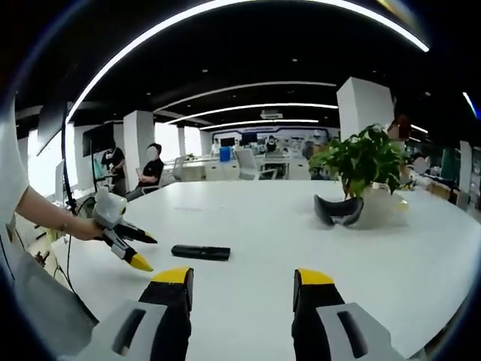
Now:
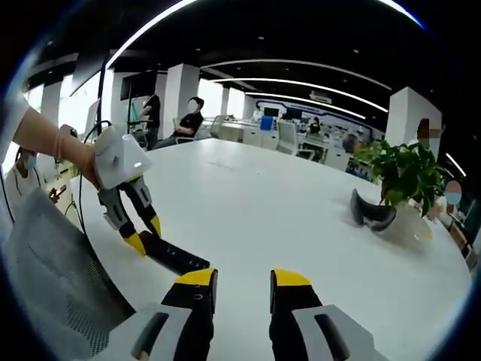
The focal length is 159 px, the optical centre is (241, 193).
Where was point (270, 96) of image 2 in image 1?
[223, 126]
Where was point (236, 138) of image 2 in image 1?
[199, 176]
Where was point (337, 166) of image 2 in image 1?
[301, 176]
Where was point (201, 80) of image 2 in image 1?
[156, 124]
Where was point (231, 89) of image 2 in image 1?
[185, 128]
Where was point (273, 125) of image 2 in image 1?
[232, 154]
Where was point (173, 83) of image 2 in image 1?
[130, 132]
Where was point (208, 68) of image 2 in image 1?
[161, 111]
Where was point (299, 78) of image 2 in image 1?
[247, 102]
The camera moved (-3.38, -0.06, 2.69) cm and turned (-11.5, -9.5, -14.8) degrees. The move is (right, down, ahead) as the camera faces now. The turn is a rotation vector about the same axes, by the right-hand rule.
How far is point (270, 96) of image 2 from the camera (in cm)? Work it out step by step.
Same point in image 1: (223, 126)
Lens distortion: too large to triangulate
Depth ≈ 479.1 cm
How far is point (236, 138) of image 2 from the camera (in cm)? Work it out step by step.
Same point in image 1: (199, 176)
Lens distortion: small
Without the rotation = (199, 176) rotated by (11.5, 9.5, 14.8) degrees = (235, 137)
Parallax in x = 235 - 236 = -1 px, too small to triangulate
Depth ≈ 298.7 cm
